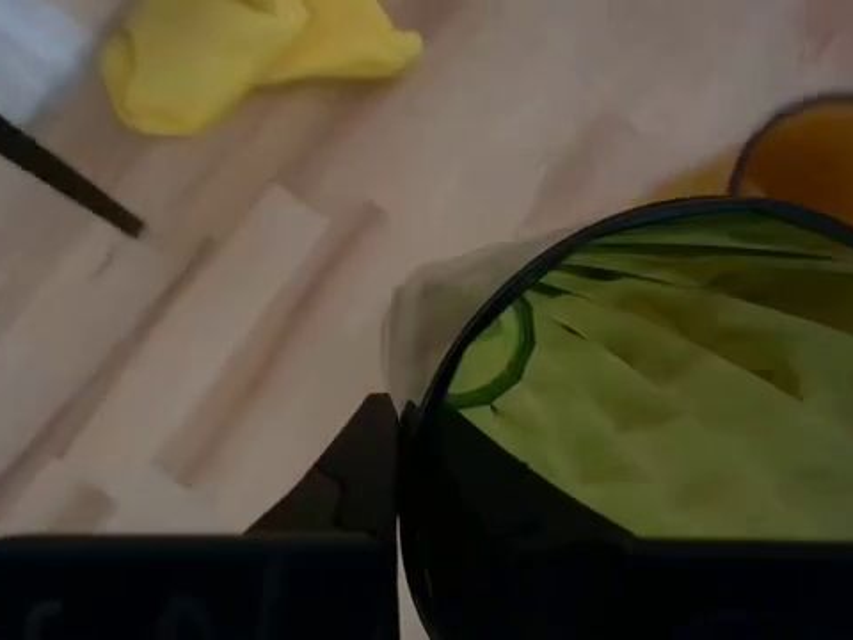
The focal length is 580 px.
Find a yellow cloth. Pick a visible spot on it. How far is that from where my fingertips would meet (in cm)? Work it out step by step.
Where the fingertips would meet: at (405, 427), depth ≈ 11.0 cm
Yellow cloth: at (199, 50), depth ≈ 31.2 cm
Ahead = object depth - fingertip depth = 31.2 - 11.0 = 20.2 cm
Right of the fingertips ≈ -9.3 cm
Down from the fingertips ≈ -16.9 cm
Distance = √(ahead² + right² + down²) = √(20.2² + (-9.3)² + (-16.9)²) = 27.9 cm
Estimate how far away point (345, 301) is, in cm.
34.8
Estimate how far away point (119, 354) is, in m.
0.339
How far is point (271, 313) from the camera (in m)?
0.345
